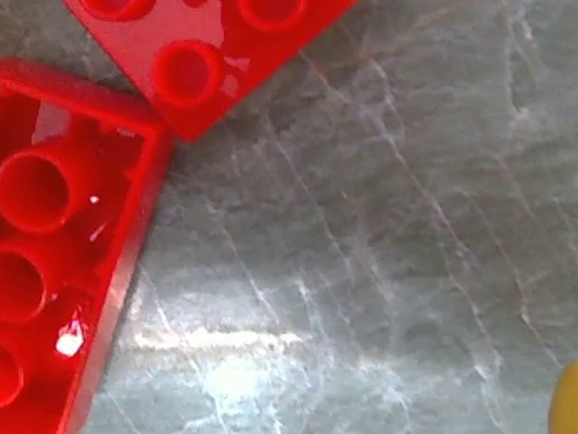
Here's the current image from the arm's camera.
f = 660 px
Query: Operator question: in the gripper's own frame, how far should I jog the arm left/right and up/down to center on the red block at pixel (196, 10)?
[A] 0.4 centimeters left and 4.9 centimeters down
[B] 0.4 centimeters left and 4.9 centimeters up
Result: B
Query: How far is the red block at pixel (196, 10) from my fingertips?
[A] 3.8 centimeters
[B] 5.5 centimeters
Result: B
